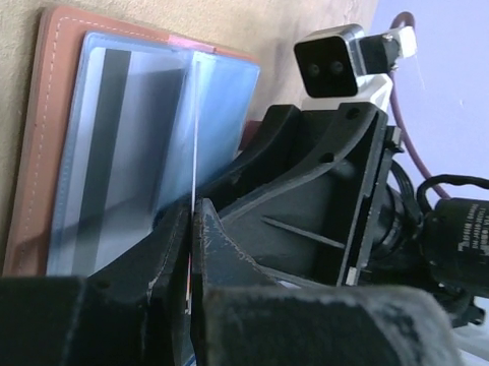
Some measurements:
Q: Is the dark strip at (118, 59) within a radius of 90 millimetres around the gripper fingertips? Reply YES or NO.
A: YES
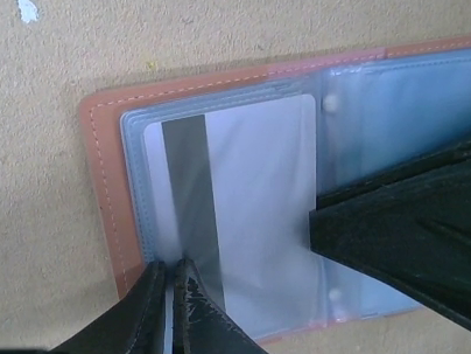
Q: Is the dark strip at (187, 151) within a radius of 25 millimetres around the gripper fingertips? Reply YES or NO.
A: NO
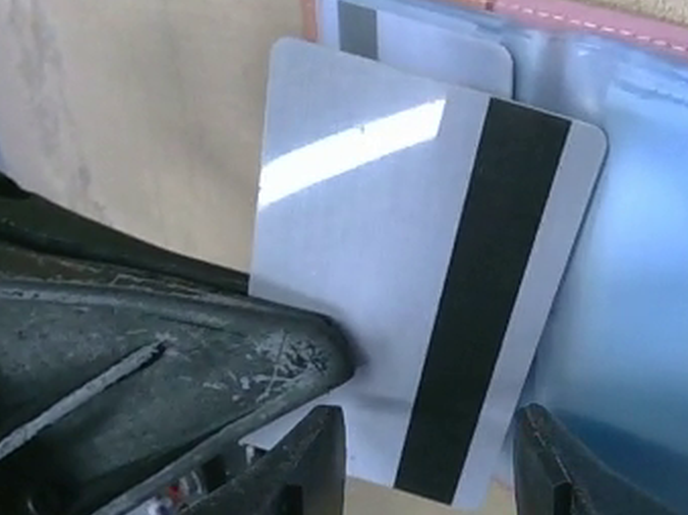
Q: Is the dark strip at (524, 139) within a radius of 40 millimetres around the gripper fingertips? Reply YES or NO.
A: NO
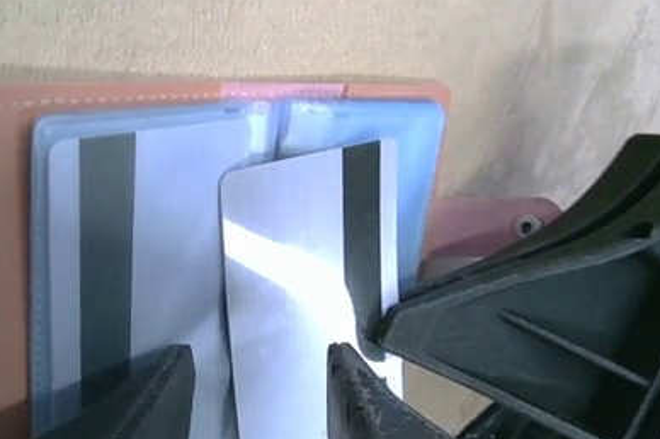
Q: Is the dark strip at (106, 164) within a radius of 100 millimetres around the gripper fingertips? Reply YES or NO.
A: YES
